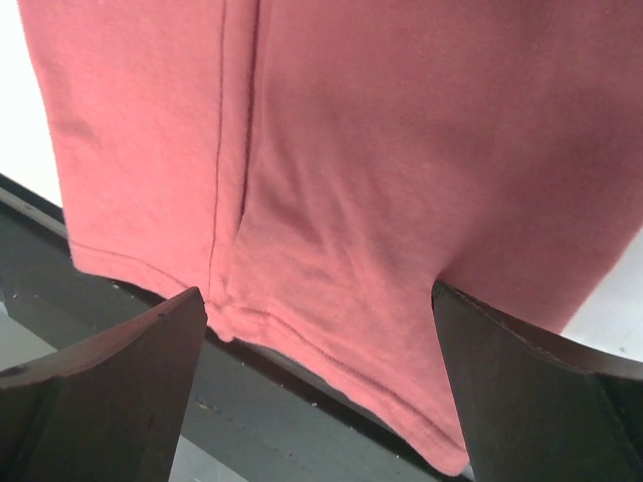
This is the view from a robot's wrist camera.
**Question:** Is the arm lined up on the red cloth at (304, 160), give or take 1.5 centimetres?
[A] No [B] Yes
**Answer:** A

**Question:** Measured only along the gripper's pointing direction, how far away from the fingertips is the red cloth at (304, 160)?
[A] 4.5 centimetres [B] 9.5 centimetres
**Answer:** A

